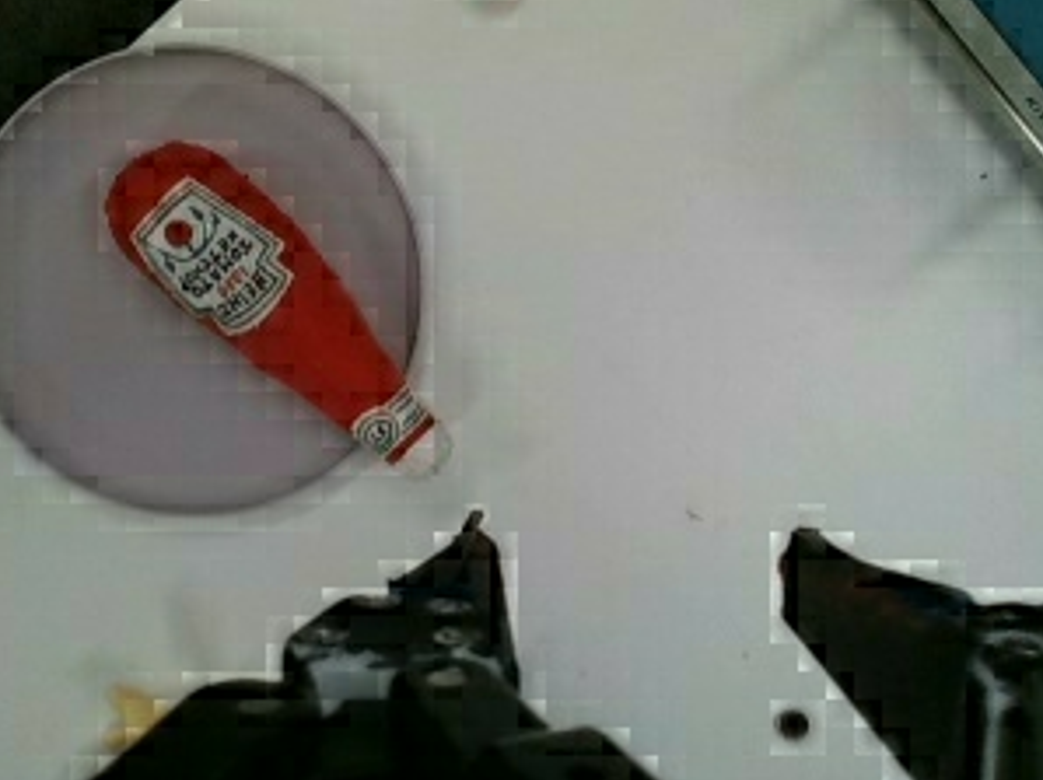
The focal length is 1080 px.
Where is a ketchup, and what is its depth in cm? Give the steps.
Location: (264, 295)
Opposite edges: (134, 164), (439, 468)
Span in pixels = sqrt((439 - 134)^2 + (468 - 164)^2) = 431 px
Actual span: about 21.6 cm
Depth = focal length * actual span / span in pixels = 1080 * 21.6 / 431 = 54.1 cm
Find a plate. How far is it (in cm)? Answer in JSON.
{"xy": [61, 355], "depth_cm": 55.9}
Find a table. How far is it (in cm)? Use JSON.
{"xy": [729, 323], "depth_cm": 58.2}
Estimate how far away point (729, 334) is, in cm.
58.2
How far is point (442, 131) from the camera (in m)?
0.56
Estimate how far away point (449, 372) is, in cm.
57.4
